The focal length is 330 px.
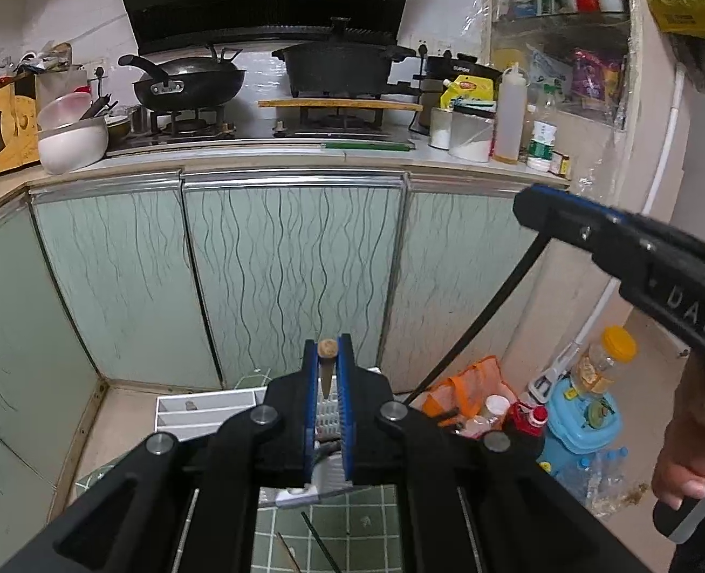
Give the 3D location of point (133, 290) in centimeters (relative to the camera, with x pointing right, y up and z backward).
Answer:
(-53.9, -1.5, -69.1)

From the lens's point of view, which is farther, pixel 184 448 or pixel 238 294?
pixel 238 294

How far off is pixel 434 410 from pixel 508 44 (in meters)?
1.192

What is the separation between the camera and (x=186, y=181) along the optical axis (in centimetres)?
57.6

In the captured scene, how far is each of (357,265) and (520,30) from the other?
95.4cm

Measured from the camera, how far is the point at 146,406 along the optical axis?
90.8cm

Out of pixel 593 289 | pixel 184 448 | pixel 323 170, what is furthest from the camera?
pixel 593 289

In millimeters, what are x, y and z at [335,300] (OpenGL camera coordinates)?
(-41, -34, -785)

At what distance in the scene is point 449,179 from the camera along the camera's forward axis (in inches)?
25.14

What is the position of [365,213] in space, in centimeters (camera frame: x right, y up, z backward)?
(2.9, 14.8, -66.8)

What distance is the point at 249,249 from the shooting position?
0.680 meters

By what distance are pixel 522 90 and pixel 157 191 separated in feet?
2.789

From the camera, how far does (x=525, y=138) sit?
0.716 m

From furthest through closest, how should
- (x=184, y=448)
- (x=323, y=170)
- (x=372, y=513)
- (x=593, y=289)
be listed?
(x=593, y=289)
(x=323, y=170)
(x=372, y=513)
(x=184, y=448)

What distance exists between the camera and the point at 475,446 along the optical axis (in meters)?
0.069

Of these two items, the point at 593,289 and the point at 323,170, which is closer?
the point at 323,170

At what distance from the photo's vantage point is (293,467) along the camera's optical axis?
0.211 feet

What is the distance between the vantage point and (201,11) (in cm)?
68.8

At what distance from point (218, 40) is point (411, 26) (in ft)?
2.203

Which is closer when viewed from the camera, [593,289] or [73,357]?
[593,289]

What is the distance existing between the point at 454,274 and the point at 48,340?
3.578 ft

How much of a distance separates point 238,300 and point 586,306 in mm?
867

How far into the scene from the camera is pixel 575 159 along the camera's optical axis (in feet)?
2.076
